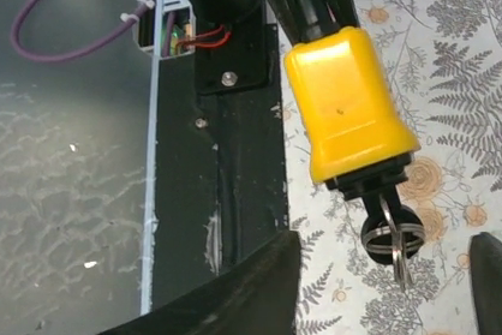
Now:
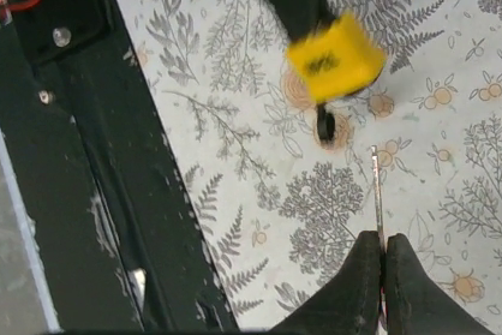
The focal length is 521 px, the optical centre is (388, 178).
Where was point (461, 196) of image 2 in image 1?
out of view
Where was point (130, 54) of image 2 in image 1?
[277, 108]
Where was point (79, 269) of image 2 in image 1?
[182, 273]
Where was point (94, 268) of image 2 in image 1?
[194, 276]
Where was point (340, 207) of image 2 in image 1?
[416, 291]
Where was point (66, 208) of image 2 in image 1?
[187, 218]
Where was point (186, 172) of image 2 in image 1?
[294, 220]
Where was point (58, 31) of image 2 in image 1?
[227, 74]
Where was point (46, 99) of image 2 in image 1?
[200, 124]
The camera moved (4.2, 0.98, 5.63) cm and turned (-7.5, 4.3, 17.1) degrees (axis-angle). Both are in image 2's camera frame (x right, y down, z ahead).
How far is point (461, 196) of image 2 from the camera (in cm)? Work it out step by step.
Same point in image 1: out of view, so can't triangulate
Depth by eye ≈ 35.3 cm
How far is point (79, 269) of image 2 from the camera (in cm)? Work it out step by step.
Same point in image 1: (182, 273)
Lens distortion: small
Without the rotation = (182, 273) rotated by (7.5, -4.3, -17.1) degrees = (169, 269)
Parallax in x = 169 - 79 = 90 px
Pixels from centre = 169 - 388 = -219 px
Depth = (focal length × move right - pixels from centre × move ahead) / parallax = (521 × 4.2 - (-219) × 5.63) / 90 = (2188.2 - (-1232.97)) / 90 = 3421.17 / 90 = 38.0 cm
